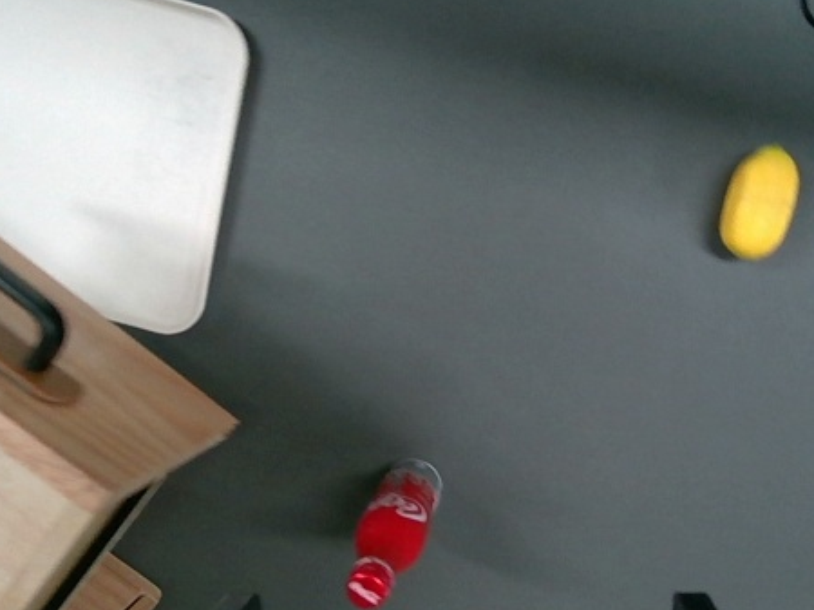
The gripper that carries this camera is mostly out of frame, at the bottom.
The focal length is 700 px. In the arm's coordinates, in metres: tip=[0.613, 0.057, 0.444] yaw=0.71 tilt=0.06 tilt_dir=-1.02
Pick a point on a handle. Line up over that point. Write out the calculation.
Handle: at (47, 317)
Where the gripper would land: (500, 328)
Gap right in the picture: about -0.216 m
Gap up in the picture: about 0.047 m
Picture right, in the arm's axes = (cos(yaw), sin(yaw)) = (cos(0.71), sin(0.71)) = (0.758, 0.652)
Picture up, in the arm's axes = (-sin(yaw), cos(yaw)) = (-0.652, 0.758)
Move = gap right * picture right + gap up * picture up = -0.216 * (0.758, 0.652) + 0.047 * (-0.652, 0.758) = (-0.194, -0.105) m
New position = tip + move = (0.613, 0.057) + (-0.194, -0.105) = (0.419, -0.048) m
Distance to move = sqrt((-0.194)^2 + (-0.105)^2) = 0.221 m
Lined up before the move (within 0.02 m)? 0.221 >= 0.02, so no
